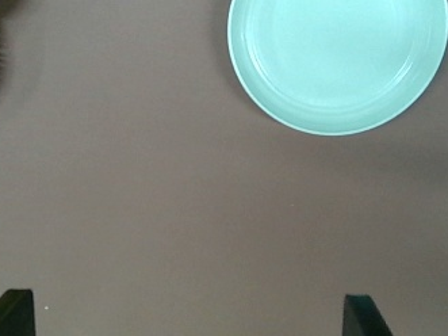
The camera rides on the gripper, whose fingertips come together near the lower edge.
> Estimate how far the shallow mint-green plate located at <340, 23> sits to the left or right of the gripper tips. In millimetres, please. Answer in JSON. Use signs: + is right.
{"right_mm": 121}
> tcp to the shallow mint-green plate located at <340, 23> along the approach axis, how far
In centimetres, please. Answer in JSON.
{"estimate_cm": 34.4}
